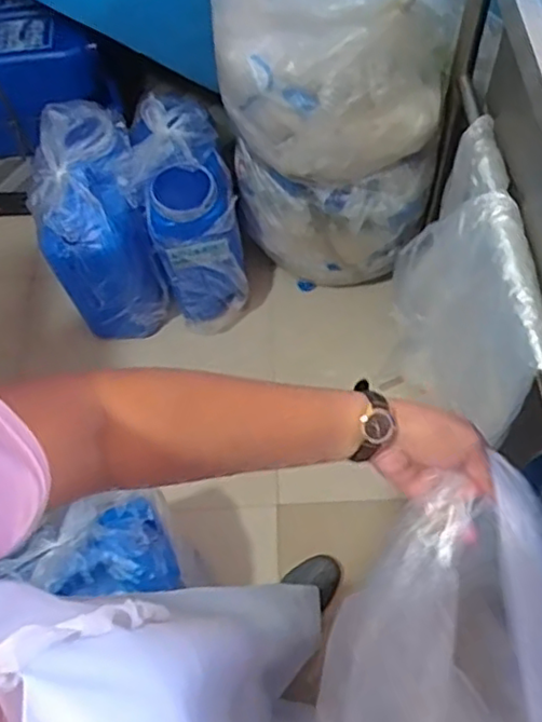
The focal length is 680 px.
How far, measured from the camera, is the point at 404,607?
20.57 inches

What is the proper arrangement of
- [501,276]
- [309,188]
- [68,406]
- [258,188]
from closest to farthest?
[68,406]
[501,276]
[309,188]
[258,188]

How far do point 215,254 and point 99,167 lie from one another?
294 millimetres

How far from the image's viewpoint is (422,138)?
1.175m

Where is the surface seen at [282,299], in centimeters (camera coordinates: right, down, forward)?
(2.8, -15.4, 170.5)

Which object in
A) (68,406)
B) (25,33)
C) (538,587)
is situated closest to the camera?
(68,406)

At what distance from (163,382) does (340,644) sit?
26.7cm

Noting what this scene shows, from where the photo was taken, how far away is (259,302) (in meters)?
1.778

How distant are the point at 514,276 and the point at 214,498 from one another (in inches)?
31.74

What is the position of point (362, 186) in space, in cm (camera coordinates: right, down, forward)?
(17.0, -32.6, 126.0)

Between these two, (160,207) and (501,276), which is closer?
(501,276)

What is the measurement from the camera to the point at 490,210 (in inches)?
41.41

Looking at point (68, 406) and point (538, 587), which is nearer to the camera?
point (68, 406)

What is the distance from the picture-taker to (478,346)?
1088 mm

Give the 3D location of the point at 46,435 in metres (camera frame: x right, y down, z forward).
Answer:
(-0.140, 0.046, 0.430)

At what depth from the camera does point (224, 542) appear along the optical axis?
1491 mm

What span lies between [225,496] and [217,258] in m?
0.511

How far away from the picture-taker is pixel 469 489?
50.7 centimetres

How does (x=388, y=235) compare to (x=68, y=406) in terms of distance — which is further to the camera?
(x=388, y=235)

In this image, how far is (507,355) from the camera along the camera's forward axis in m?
0.992

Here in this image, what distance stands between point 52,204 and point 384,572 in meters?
1.049

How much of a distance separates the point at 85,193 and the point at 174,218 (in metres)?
0.176

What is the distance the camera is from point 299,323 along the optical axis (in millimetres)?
1688
